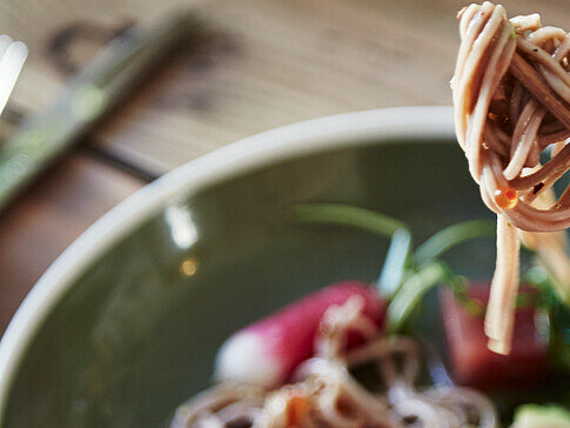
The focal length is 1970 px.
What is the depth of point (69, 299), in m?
0.561
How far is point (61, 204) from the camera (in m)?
0.638
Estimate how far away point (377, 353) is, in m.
0.584
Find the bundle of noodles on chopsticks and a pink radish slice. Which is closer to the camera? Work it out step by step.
Bundle of noodles on chopsticks: at (527, 138), depth ≈ 42.6 cm
Pink radish slice: at (290, 335), depth ≈ 57.7 cm
Depths: 42.6 < 57.7
Answer: bundle of noodles on chopsticks
